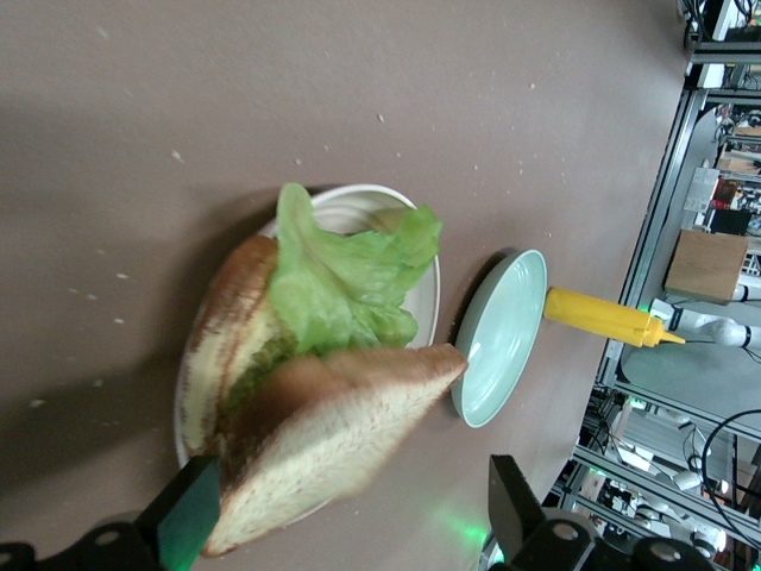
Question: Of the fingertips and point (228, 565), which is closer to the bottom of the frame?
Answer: Point (228, 565).

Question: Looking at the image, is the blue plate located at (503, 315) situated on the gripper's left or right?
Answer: Right.

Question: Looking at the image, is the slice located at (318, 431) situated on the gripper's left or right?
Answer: Left.

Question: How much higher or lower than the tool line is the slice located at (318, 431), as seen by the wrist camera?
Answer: 0.008 meters up.

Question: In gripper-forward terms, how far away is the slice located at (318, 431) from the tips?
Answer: 0.011 meters.

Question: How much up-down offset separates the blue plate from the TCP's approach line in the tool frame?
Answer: 0.002 meters up.

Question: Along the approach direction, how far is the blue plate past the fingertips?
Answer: 0.362 meters.

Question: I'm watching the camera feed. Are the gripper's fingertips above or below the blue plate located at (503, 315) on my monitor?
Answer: Below.

